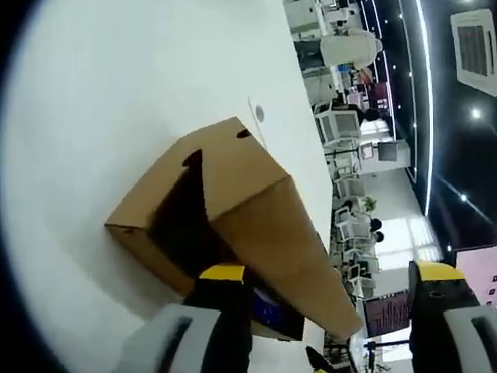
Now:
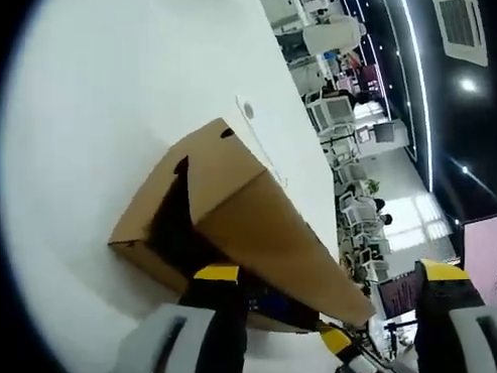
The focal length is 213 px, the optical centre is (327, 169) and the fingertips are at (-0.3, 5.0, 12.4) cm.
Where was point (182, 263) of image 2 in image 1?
[181, 258]
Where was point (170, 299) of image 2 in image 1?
[170, 296]
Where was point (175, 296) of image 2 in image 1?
[174, 292]
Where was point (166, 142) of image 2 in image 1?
[175, 133]
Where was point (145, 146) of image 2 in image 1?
[154, 134]
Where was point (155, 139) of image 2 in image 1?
[164, 129]
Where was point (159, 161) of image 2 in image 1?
[167, 151]
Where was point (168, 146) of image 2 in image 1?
[178, 137]
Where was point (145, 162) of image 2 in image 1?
[154, 148]
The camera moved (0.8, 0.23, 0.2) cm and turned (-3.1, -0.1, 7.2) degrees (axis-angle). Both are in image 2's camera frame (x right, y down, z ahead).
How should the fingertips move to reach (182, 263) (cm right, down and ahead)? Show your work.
In image 1: (181, 258)
Lens distortion: too large to triangulate
Depth: about 10.9 cm
Right of the camera: about -9.8 cm
Down from the camera: about 6.4 cm
Offset = (right, down, depth) - fingertips = (-9.8, 6.4, 10.9) - (-0.3, 5.0, 12.4) = (-9.5, 1.4, -1.5) cm
Between the fingers? no
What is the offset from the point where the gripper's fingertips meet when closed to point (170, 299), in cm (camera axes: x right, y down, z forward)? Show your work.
In image 1: (170, 296)
Lens distortion: too large to triangulate
Depth: about 14.5 cm
Right of the camera: about -16.4 cm
Down from the camera: about 13.7 cm
Offset = (right, down, depth) - fingertips = (-16.4, 13.7, 14.5) - (-0.3, 5.0, 12.4) = (-16.1, 8.7, 2.1) cm
Between the fingers? no
